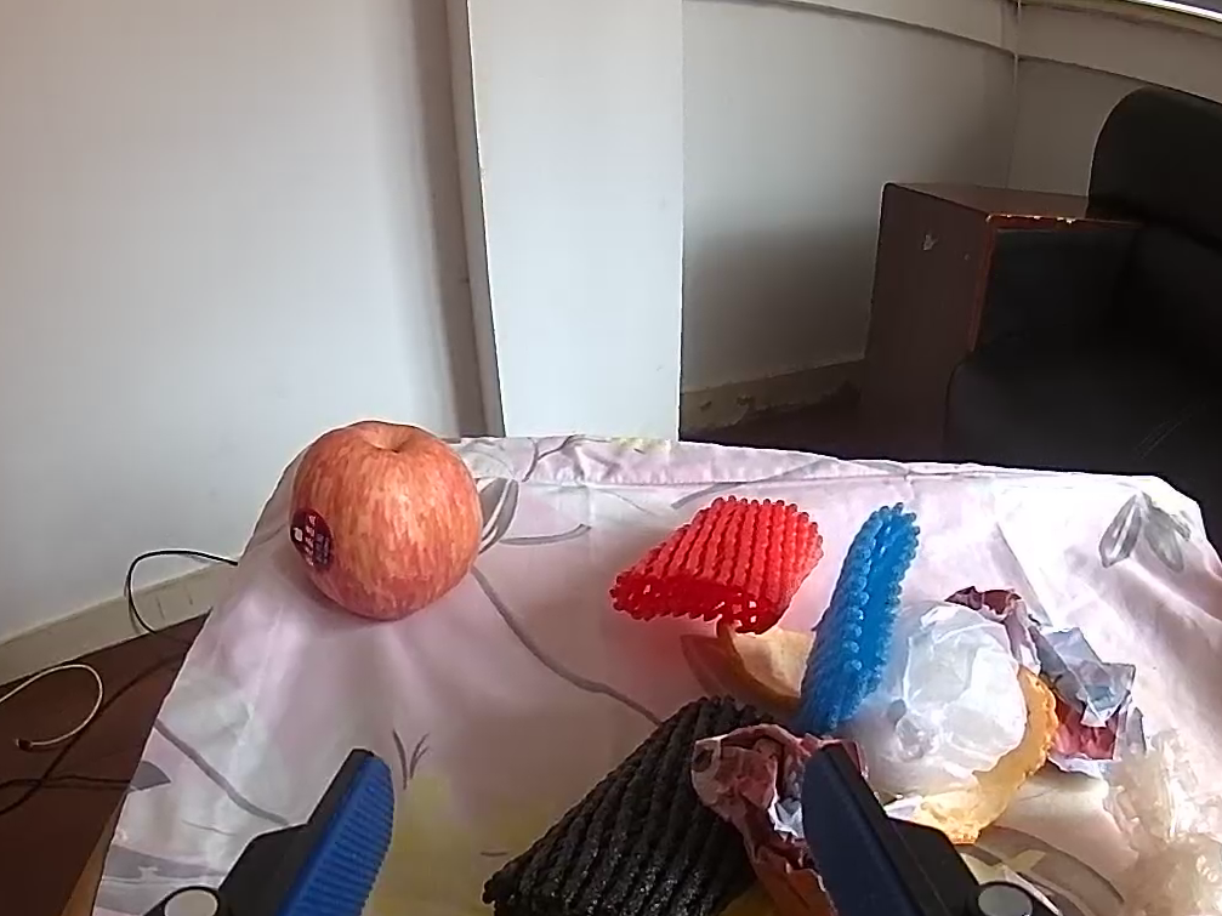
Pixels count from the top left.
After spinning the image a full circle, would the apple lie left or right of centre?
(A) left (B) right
A
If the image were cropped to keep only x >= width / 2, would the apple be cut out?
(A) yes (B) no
A
